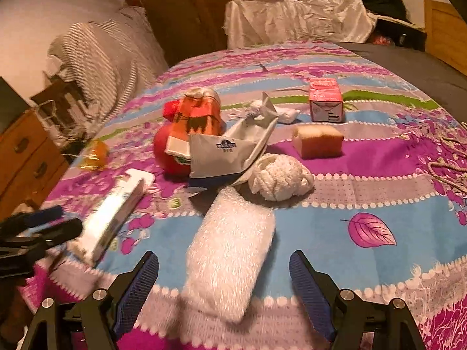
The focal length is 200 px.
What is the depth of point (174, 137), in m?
0.19
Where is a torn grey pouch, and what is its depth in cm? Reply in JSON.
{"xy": [228, 156], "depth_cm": 15.8}
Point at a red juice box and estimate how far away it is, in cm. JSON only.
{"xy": [325, 103], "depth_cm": 22.7}
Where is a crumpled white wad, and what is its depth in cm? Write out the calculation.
Position in the image: (278, 178)
Edges: (280, 201), (282, 154)
Size in pixels = sqrt((282 - 280)^2 + (201 - 154)^2) = 47 px
Physical size: about 3.7 cm
Depth = focal length * physical size / size in pixels = 200 * 3.7 / 47 = 15.7 cm
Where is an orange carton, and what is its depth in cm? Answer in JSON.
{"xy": [197, 119], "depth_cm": 19.2}
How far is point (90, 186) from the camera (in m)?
0.29
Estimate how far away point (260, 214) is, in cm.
13.0
